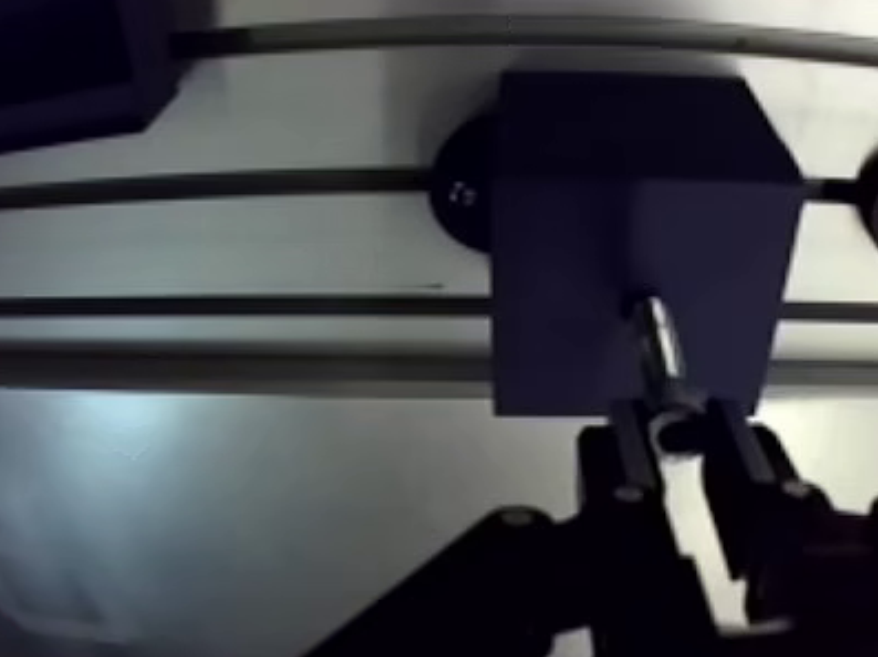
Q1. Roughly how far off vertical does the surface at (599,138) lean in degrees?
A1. 4°

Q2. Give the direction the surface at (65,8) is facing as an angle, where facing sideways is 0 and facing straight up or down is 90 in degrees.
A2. 87°

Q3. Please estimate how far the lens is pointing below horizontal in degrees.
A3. 55°

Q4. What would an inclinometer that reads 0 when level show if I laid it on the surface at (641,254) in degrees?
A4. 1°

